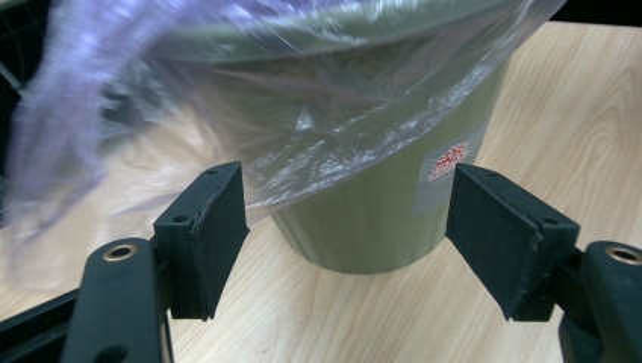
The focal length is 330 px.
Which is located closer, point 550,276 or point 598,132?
point 550,276

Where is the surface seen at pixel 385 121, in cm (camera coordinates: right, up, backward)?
(2.7, 2.5, -13.5)

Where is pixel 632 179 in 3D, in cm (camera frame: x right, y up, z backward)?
(25.1, 0.2, -26.3)

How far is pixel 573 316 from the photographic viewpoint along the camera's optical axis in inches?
2.68

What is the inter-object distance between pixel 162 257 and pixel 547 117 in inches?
14.81

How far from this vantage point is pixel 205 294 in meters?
0.074

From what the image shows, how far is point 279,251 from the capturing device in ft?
0.914

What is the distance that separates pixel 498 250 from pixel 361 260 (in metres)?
0.155

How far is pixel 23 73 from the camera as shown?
150.4 cm

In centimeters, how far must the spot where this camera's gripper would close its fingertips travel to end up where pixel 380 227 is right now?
9.2

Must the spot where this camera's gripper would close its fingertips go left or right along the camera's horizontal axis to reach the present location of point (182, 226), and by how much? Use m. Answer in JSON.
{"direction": "left", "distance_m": 0.038}

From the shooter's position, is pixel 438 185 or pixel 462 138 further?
pixel 438 185

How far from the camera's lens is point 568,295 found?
0.069 m

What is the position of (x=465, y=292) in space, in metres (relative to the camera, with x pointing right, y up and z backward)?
(0.101, -0.077, -0.227)

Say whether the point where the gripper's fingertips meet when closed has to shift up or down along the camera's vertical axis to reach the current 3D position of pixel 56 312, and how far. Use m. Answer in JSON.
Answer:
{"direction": "down", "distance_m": 0.016}

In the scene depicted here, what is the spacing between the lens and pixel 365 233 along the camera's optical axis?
0.205 m

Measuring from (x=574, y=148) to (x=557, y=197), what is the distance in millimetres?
64

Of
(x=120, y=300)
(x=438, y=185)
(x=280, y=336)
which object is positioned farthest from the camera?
(x=280, y=336)

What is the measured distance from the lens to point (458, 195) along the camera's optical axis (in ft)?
0.341

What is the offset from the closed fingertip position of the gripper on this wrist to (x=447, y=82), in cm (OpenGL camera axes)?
(4.1, 4.7, -1.7)

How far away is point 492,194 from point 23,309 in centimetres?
38.4

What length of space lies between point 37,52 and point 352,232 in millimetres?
1998

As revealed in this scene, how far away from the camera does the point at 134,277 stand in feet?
0.195

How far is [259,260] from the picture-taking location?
27.6 cm

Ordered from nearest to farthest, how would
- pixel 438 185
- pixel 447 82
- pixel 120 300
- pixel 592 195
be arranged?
1. pixel 120 300
2. pixel 447 82
3. pixel 438 185
4. pixel 592 195

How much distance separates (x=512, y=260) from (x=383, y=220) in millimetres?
116

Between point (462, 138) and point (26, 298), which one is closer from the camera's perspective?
point (462, 138)
